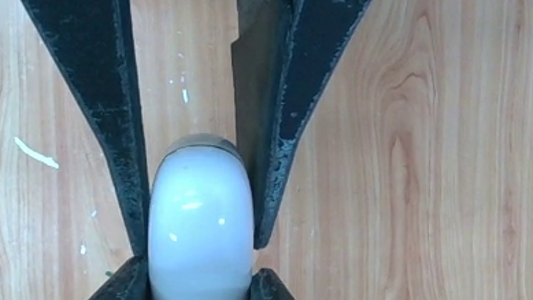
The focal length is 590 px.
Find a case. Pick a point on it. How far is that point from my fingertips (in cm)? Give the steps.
Where the fingertips would meet: at (202, 276), depth ≈ 14.9 cm
Case: at (199, 251), depth ≈ 11.8 cm
Ahead = object depth - fingertip depth = 11.8 - 14.9 = -3.1 cm
Right of the fingertips ≈ 0.1 cm
Down from the fingertips ≈ -0.9 cm
Total distance = √(ahead² + right² + down²) = √((-3.1)² + 0.1² + (-0.9)²) = 3.2 cm
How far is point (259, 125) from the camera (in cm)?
13.1
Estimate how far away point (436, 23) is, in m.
0.399
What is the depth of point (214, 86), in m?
0.395
